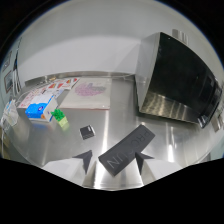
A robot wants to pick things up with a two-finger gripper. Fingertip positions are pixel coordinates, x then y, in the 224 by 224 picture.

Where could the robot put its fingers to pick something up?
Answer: [[77, 135], [96, 128]]

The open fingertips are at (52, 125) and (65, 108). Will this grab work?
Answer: Yes

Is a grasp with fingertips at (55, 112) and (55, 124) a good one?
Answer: Yes

